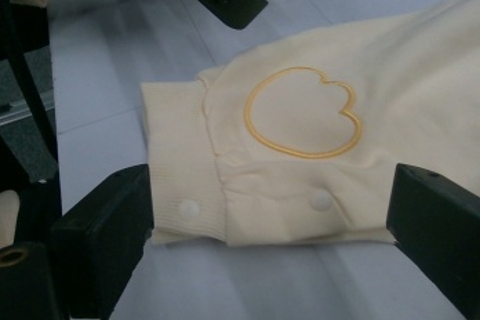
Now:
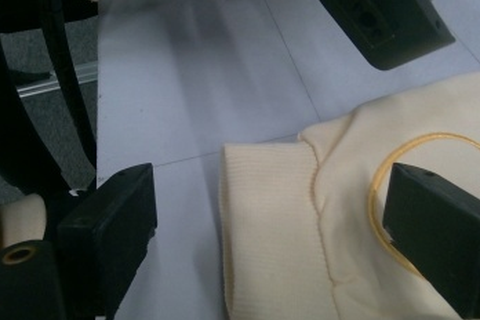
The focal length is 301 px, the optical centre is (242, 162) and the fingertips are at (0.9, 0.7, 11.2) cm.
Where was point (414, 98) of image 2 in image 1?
[272, 45]
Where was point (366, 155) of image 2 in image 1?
[241, 85]
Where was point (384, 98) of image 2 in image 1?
[250, 49]
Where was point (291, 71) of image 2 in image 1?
[199, 45]
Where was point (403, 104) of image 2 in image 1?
[264, 49]
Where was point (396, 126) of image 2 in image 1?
[259, 63]
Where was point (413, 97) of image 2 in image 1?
[271, 44]
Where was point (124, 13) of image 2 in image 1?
[69, 17]
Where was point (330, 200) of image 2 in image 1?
[213, 109]
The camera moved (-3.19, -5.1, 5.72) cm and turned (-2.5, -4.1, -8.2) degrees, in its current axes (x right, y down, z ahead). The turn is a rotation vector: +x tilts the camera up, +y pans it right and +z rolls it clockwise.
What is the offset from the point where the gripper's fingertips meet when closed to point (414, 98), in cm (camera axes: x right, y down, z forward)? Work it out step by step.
In image 1: (272, 45)
Lens distortion: small
With the camera's turn undone = (272, 45) rotated by (2.5, 4.1, 8.2) degrees = (313, 35)
Disparity in x = 313 − 414 = -101 px
Pixels from centre = 313 − 242 = 71 px
Depth = (focal length × move right − pixels from centre × move ahead) ÷ disparity = (301 × (-3.19) − 71 × 5.72) ÷ (-101) = (-960.19 − 406.12) ÷ (-101) = -1366.31 ÷ (-101) = 13.5 cm
Right of the camera = (x − centre x) × depth ÷ focal length = (414 − 242) × 13.5 ÷ 301 = 7.7 cm
Down from the camera = (y − centre y) × depth ÷ focal length = (98 − 162) × 13.5 ÷ 301 = -2.9 cm
Offset = (right, down, depth) − fingertips = (7.7, -2.9, 13.5) − (0.9, 0.7, 11.2) = (6.8, -3.6, 2.3) cm
Would the fingertips close on that exact spot? no
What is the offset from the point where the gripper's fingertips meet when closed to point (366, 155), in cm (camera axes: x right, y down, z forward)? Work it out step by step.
In image 1: (241, 85)
Lens distortion: small
With the camera's turn undone = (241, 85) rotated by (2.5, 4.1, 8.2) degrees = (275, 73)
Disparity in x = 275 − 366 = -91 px
Pixels from centre = 275 − 242 = 33 px
Depth = (focal length × move right − pixels from centre × move ahead) ÷ disparity = (301 × (-3.19) − 33 × 5.72) ÷ (-91) = (-960.19 − 188.76) ÷ (-91) = -1148.95 ÷ (-91) = 12.6 cm
Right of the camera = (x − centre x) × depth ÷ focal length = (366 − 242) × 12.6 ÷ 301 = 5.2 cm
Down from the camera = (y − centre y) × depth ÷ focal length = (155 − 162) × 12.6 ÷ 301 = -0.3 cm
Offset = (right, down, depth) − fingertips = (5.2, -0.3, 12.6) − (0.9, 0.7, 11.2) = (4.3, -1.0, 1.4) cm
Would the fingertips close on that exact spot? no
